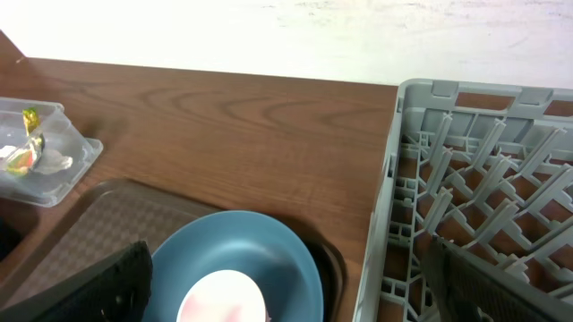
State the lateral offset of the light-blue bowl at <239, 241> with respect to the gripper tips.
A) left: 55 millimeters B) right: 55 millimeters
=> A) left: 55 millimeters
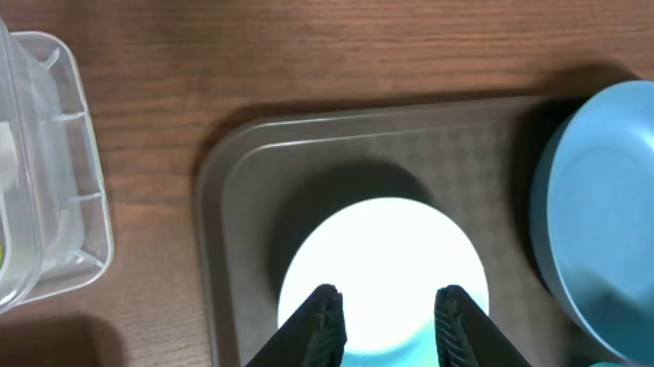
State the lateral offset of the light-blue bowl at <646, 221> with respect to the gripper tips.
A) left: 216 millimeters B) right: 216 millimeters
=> B) right: 216 millimeters
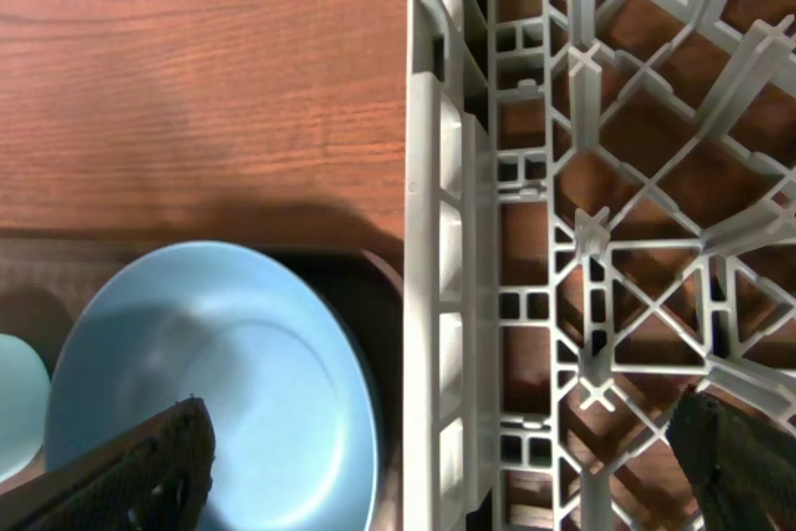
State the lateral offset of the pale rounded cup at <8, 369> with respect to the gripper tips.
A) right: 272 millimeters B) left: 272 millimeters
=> B) left: 272 millimeters
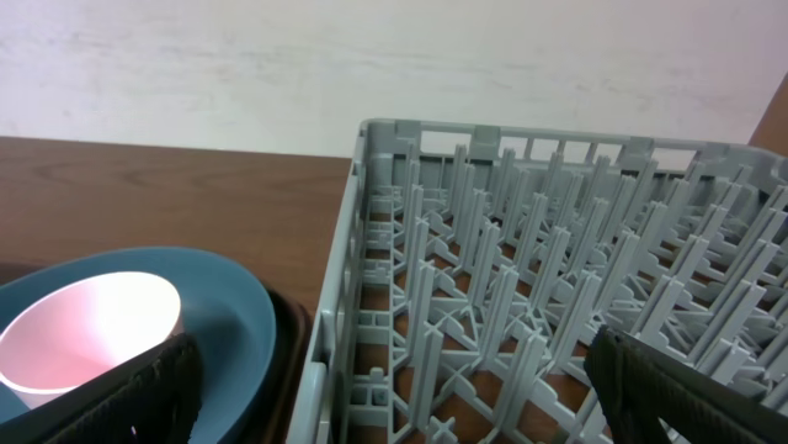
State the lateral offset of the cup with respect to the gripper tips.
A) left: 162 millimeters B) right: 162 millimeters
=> A) left: 162 millimeters
